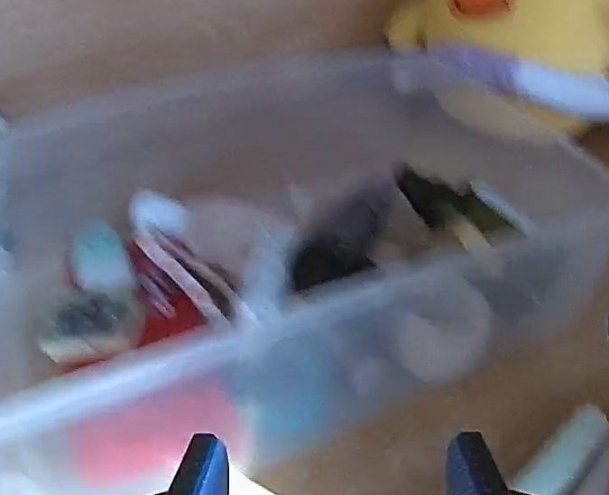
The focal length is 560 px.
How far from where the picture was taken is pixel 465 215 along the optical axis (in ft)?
0.747

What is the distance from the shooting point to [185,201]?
280mm

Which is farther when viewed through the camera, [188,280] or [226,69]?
[226,69]

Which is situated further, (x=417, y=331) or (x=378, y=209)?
(x=378, y=209)

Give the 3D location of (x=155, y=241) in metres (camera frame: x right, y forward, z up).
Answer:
(-0.067, 0.246, 0.003)

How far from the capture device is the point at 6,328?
0.725ft

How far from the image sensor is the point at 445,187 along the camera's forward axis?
25.0 cm

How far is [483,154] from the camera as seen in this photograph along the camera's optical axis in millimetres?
266

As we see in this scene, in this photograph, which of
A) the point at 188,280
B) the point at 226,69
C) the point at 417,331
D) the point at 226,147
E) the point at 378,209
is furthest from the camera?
the point at 226,69

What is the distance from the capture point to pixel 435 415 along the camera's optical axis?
0.643 feet

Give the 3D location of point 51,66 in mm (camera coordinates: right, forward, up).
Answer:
(-156, 306, 115)

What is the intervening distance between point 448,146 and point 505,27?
0.085 meters

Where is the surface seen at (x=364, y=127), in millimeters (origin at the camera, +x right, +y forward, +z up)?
(33, 303, 67)

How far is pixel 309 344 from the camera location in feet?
0.470

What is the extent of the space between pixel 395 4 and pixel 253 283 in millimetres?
292

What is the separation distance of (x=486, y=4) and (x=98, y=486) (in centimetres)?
31.5

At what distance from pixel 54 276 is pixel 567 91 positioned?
0.934ft

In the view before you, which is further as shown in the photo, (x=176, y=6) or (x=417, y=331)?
(x=176, y=6)

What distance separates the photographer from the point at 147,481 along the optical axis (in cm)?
15.4

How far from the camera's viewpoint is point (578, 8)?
274 millimetres

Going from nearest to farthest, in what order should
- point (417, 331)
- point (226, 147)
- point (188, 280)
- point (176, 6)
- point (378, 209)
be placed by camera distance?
point (417, 331) < point (188, 280) < point (378, 209) < point (226, 147) < point (176, 6)

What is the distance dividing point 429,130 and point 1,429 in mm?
261

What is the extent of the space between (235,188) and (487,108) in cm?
13.4
